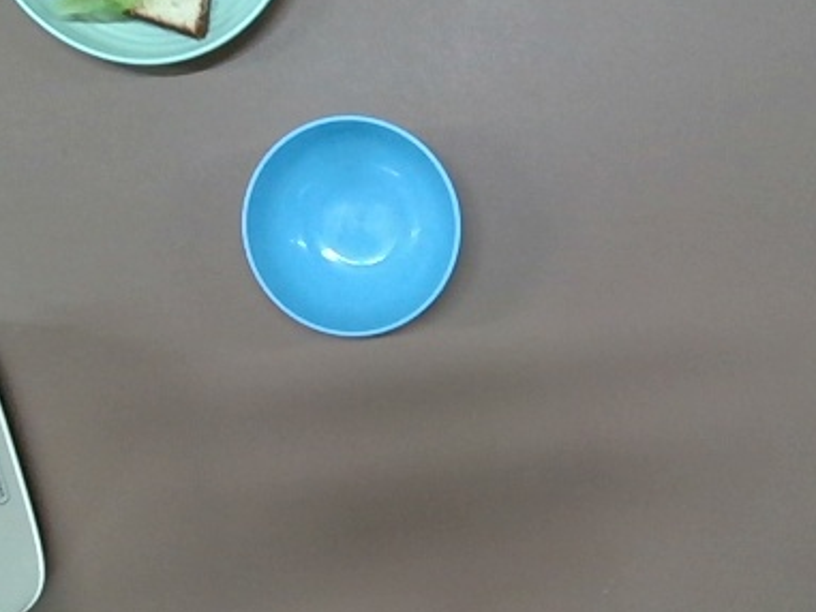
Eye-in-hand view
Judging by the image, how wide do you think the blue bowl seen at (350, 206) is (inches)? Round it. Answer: Roughly 5 inches.
